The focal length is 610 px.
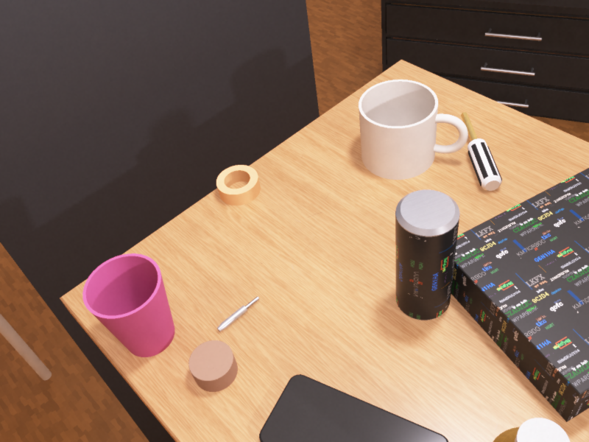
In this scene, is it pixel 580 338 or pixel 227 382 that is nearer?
pixel 580 338

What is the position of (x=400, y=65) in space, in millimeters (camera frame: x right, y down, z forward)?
(152, -223, 879)

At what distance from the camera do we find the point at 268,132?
3.596 ft

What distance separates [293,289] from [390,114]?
26.8 centimetres

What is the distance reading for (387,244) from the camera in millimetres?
662

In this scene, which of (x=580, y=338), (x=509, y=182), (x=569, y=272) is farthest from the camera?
(x=509, y=182)

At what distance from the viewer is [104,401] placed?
160.2cm

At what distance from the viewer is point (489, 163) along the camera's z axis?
0.693 meters

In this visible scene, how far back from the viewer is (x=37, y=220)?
855 millimetres

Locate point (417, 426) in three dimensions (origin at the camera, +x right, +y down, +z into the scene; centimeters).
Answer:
(10.4, 17.4, 51.7)

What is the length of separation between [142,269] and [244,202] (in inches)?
6.99

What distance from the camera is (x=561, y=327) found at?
51.3cm

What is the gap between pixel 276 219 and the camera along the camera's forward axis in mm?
707

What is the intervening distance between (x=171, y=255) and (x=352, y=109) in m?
0.319

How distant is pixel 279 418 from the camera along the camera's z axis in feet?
1.761

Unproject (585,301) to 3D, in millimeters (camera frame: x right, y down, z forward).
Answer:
(251, 70, 527)

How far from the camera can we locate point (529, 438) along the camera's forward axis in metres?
0.366

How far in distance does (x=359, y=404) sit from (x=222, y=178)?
1.072 feet

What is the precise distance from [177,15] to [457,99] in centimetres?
40.0

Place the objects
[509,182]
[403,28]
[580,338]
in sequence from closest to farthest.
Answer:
[580,338] < [509,182] < [403,28]

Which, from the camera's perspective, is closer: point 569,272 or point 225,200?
point 569,272

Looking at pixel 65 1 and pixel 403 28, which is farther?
pixel 403 28

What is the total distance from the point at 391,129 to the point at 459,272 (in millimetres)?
186
